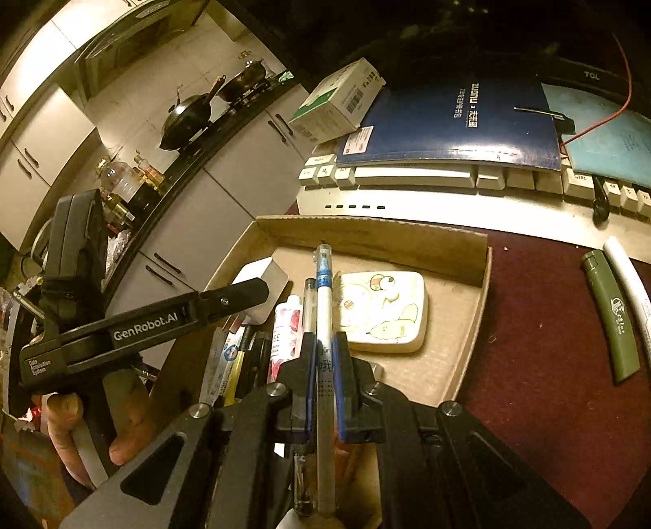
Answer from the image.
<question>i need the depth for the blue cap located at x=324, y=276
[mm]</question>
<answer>146 millimetres</answer>
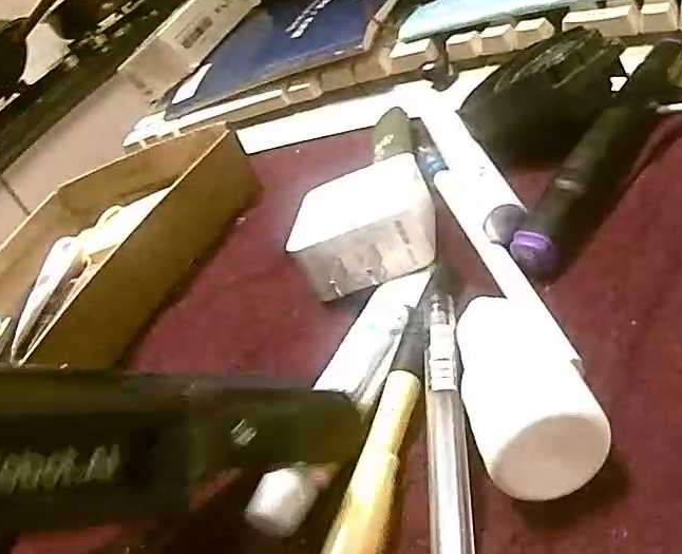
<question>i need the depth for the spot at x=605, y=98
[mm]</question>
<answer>214 millimetres</answer>
